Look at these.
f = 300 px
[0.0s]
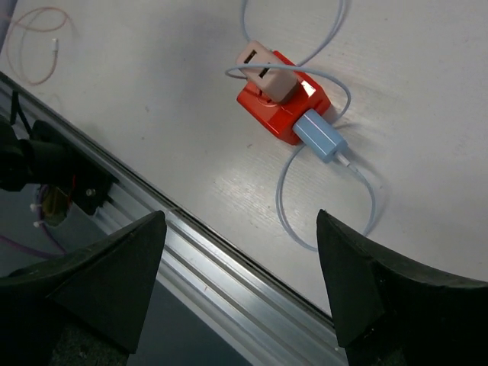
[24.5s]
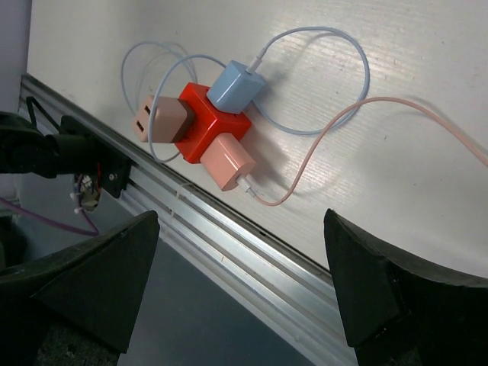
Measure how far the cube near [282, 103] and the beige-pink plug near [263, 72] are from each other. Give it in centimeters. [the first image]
4.2 cm.
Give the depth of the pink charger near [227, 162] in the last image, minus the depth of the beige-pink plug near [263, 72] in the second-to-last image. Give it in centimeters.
5.7 cm.
